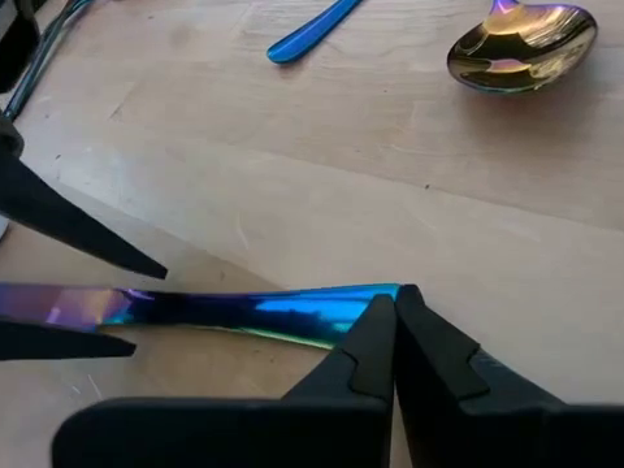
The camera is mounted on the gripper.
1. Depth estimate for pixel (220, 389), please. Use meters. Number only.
0.120
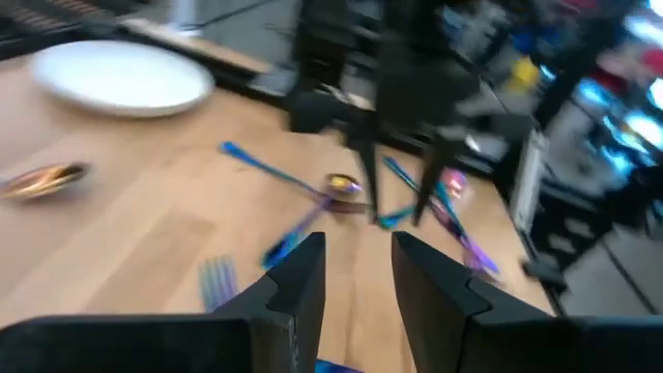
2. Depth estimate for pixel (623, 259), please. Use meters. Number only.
2.171
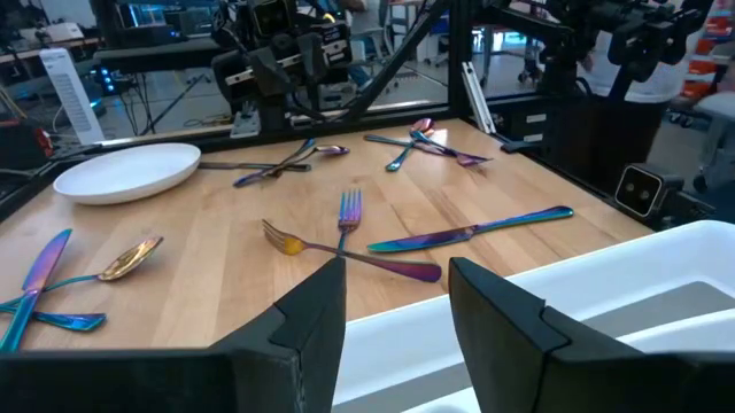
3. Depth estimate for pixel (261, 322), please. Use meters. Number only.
0.066
